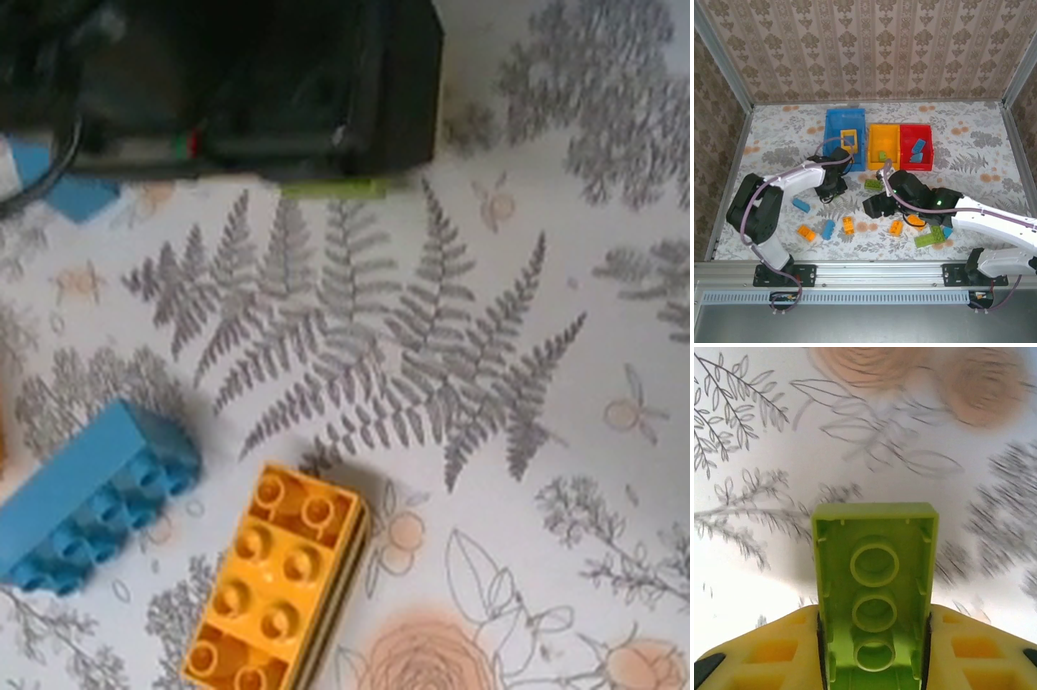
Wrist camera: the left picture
- further back: pixel <288, 343> or the orange brick at pixel <274, 589>: pixel <288, 343>
- farther one between pixel <58, 624> and pixel <387, 657>: pixel <58, 624>
- depth of the blue brick at pixel <91, 497> (centimeters): 28.7
- camera-to-pixel <415, 197> distance (centimeters): 31.1
- pixel <354, 455> observed depth (centimeters): 29.2
- camera-to-pixel <80, 553> distance (centimeters): 29.7
- pixel <425, 34> depth (from camera) (centimeters): 25.2
